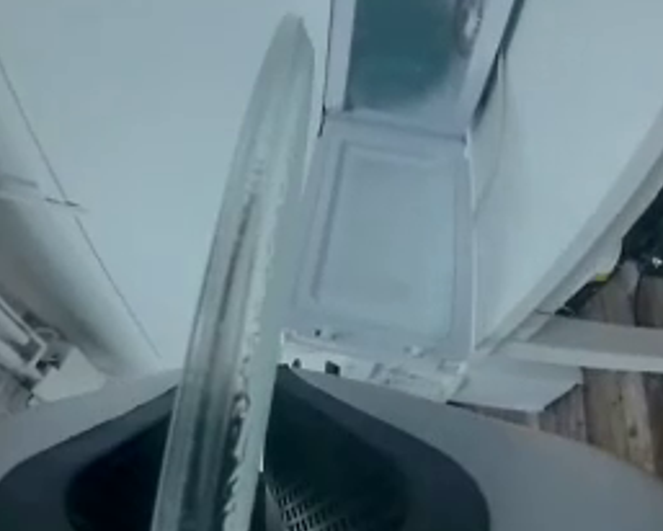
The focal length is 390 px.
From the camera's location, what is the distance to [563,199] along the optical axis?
367 mm

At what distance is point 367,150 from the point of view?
60.0 centimetres

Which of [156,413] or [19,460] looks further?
[156,413]

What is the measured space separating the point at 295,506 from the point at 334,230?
449mm

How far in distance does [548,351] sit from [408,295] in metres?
0.218

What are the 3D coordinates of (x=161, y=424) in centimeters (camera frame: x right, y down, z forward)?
(-3.6, 3.6, 8.1)

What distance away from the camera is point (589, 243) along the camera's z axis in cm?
35.0

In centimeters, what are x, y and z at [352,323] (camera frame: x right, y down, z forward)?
(2.5, 7.1, 48.9)

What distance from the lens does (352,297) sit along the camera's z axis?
0.502m

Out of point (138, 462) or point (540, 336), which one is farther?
point (540, 336)

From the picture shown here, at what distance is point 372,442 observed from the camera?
0.079 meters

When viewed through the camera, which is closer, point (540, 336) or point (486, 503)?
point (486, 503)

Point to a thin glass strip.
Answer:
[243,367]

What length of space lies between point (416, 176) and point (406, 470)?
0.555 meters

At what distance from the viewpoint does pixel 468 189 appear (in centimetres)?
58.2

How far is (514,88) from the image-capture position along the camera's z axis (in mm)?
490

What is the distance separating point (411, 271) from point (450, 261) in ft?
0.188

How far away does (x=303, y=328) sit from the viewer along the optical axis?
18.95 inches
